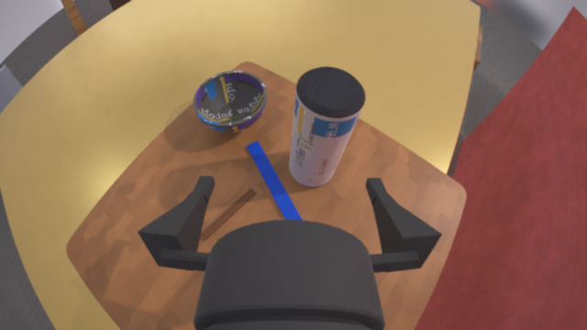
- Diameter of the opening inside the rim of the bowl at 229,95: 3 inches
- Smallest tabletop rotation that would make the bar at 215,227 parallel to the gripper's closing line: 47°
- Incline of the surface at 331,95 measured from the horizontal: 0°
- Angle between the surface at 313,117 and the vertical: 0°
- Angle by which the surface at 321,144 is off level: 90°
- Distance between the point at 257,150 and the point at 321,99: 6 inches
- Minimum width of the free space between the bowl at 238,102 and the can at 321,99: 2 inches
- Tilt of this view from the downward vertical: 28°
